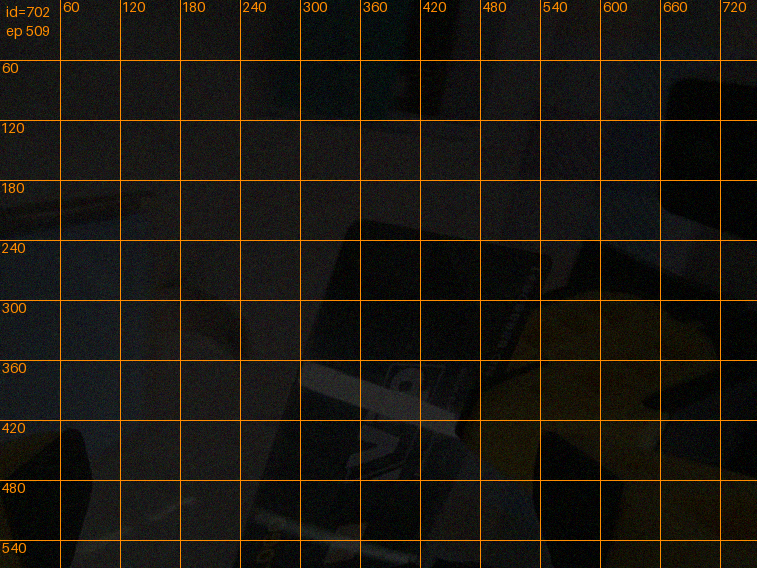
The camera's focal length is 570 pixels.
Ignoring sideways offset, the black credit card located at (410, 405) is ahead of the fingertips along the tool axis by 2 centimeters.
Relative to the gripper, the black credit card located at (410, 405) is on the right.
